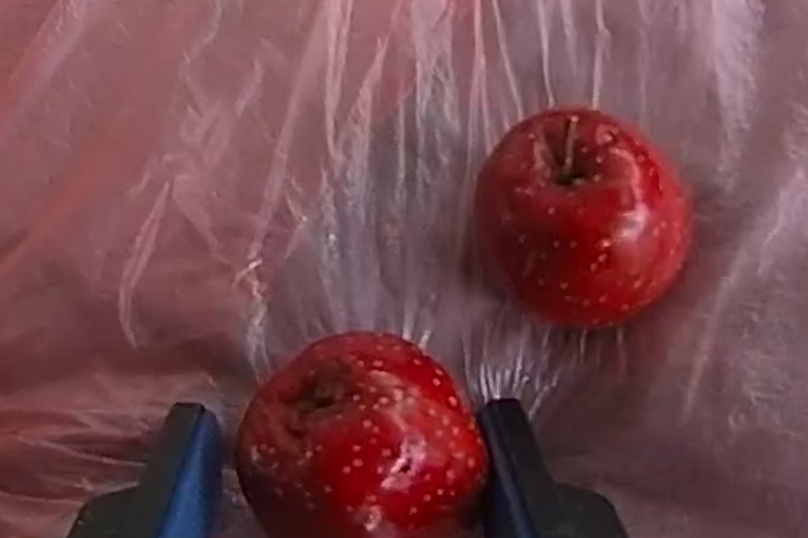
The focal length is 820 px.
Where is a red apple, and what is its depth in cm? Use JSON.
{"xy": [357, 446], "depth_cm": 9.6}
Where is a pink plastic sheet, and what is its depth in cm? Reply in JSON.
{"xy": [135, 72], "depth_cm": 15.2}
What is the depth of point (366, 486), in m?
0.095
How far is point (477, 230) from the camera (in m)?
0.127
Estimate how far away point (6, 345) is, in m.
0.132
